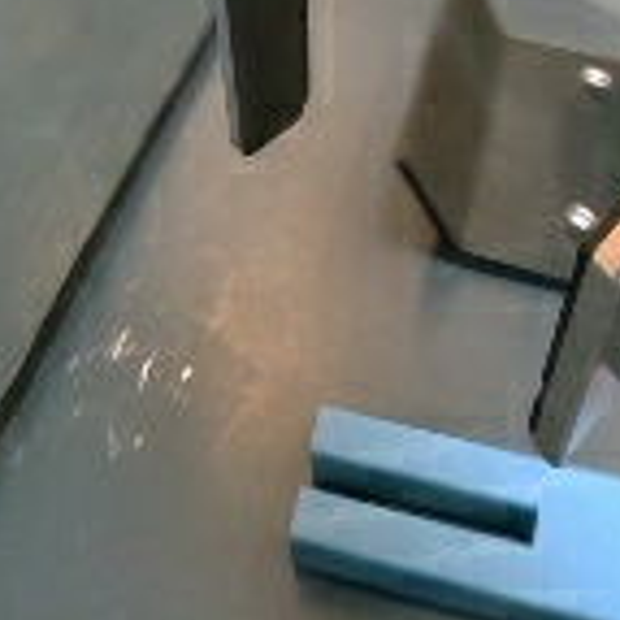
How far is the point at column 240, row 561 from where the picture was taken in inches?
Approximately 8.8 inches.

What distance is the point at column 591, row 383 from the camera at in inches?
Roughly 4.5 inches.

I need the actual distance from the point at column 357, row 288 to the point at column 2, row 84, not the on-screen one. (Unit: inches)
Estimated: 6.0 inches.

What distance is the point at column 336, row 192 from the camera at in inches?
Roughly 12.2 inches.

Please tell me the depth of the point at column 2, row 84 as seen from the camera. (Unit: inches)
Estimated at 11.1 inches.

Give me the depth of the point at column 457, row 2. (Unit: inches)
About 12.5 inches.

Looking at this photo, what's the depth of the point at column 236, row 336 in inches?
The point at column 236, row 336 sits about 10.7 inches away.

